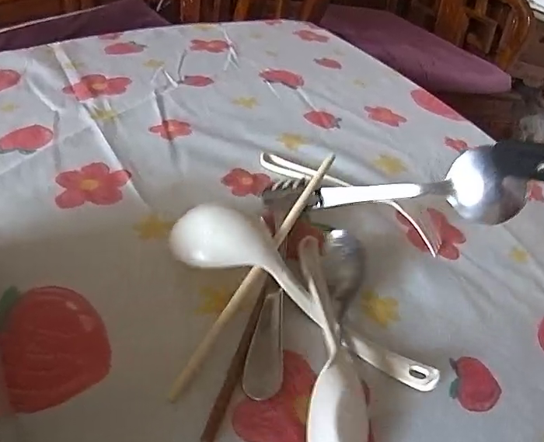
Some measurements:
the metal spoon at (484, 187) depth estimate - 9.0 inches
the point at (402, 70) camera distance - 37.0 inches
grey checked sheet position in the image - no grey checked sheet visible
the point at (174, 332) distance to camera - 9.1 inches
